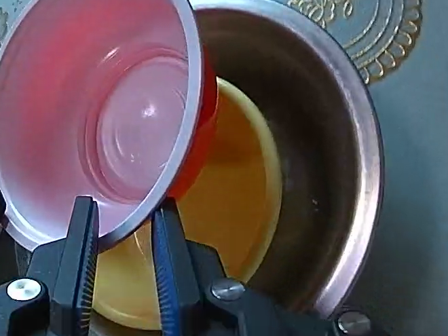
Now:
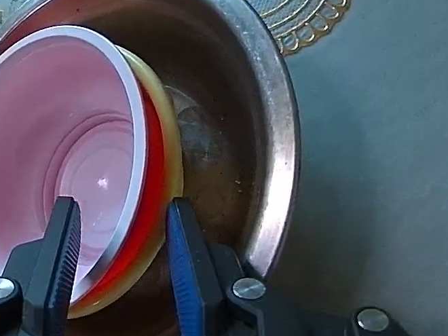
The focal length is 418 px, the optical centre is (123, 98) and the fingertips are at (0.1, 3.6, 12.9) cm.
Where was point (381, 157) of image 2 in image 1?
[441, 185]
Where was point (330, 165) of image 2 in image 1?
[397, 189]
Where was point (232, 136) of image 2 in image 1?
[309, 158]
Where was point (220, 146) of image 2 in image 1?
[300, 168]
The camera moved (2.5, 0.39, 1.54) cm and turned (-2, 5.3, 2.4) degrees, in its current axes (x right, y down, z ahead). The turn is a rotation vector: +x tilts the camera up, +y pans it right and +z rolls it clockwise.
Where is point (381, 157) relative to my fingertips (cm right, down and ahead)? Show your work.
In image 1: (441, 185)
Lens distortion: too large to triangulate
Depth ~ 13.9 cm
Right of the camera ~ 10.0 cm
Down from the camera ~ 2.3 cm
Offset = (right, down, depth) - fingertips = (10.0, 2.3, 13.9) - (0.1, 3.6, 12.9) = (9.9, -1.3, 1.0) cm
If I closed now, would that point be between the fingertips? no
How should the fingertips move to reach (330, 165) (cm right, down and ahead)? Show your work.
In image 1: (397, 189)
Lens distortion: too large to triangulate
Depth ~ 15.0 cm
Right of the camera ~ 8.2 cm
Down from the camera ~ 2.6 cm
Offset = (right, down, depth) - fingertips = (8.2, 2.6, 15.0) - (0.1, 3.6, 12.9) = (8.1, -1.0, 2.1) cm
If I closed now, would that point be between the fingertips? no
